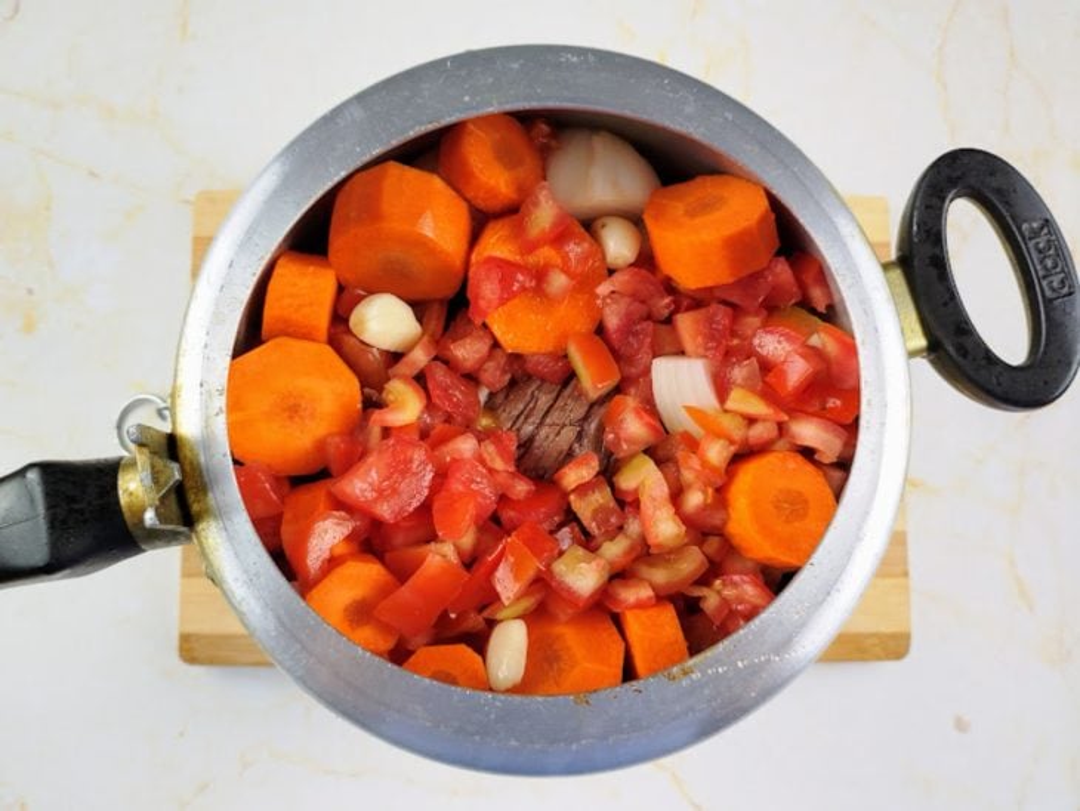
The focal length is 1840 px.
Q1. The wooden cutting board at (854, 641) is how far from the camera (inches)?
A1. Its depth is about 27.3 in.

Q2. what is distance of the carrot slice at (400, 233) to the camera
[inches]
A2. It's 22.5 in away.

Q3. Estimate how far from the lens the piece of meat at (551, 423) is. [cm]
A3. The piece of meat at (551, 423) sits about 60.3 cm away.

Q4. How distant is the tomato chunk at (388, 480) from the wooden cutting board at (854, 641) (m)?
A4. It's about 0.218 m.

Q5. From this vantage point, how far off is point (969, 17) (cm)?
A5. 76.6 cm or so.

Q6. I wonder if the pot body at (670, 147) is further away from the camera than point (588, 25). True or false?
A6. False.

